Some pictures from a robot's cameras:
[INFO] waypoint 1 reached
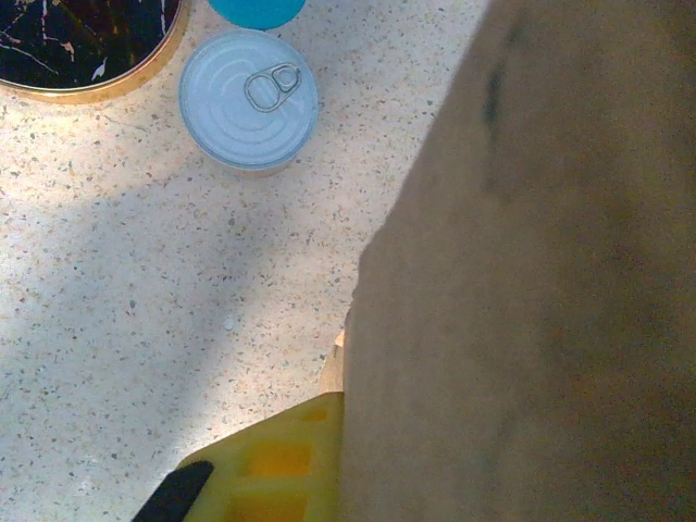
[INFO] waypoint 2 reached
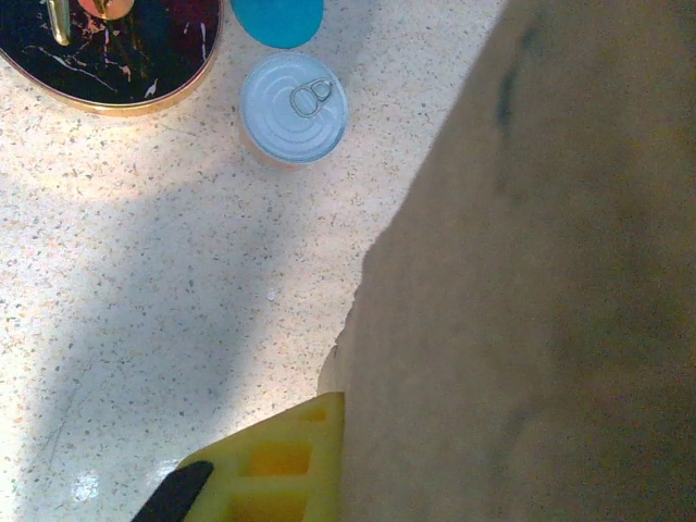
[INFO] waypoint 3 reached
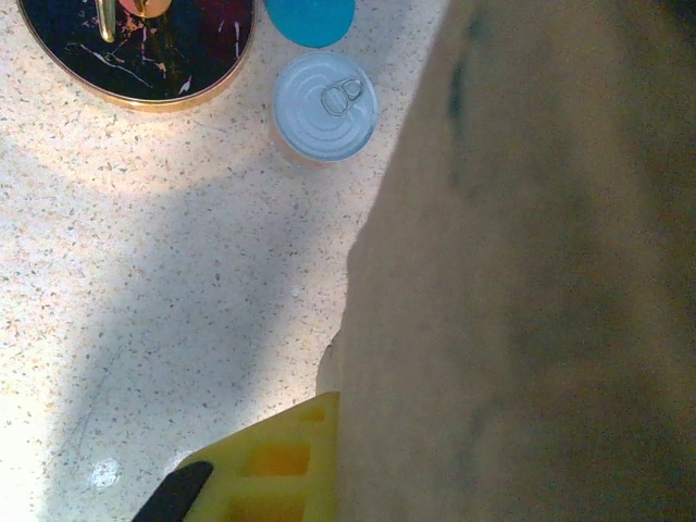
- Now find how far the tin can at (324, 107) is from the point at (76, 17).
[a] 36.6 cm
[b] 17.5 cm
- b
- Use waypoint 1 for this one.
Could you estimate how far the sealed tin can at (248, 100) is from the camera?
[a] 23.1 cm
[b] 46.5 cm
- a
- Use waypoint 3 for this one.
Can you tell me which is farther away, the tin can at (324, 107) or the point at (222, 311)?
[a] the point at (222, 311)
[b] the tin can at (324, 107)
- a
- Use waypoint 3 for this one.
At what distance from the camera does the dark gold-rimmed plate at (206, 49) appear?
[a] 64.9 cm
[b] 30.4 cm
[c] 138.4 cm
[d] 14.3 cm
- b
